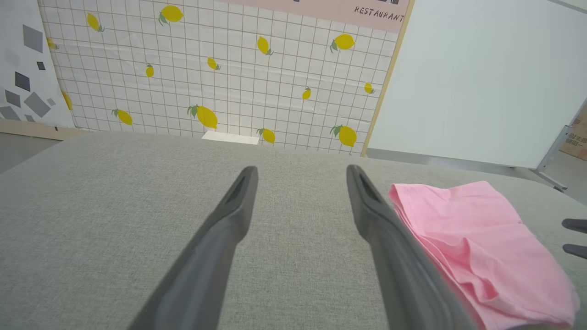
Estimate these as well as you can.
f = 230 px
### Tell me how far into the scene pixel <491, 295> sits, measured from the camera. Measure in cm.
16.3 centimeters

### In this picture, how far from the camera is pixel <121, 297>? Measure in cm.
16.9 centimeters

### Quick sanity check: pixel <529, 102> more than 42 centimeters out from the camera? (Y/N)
Y

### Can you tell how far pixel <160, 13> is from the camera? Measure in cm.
72.0 centimeters

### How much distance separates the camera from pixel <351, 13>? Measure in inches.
28.7 inches

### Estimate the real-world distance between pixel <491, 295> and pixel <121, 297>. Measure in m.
0.290 meters

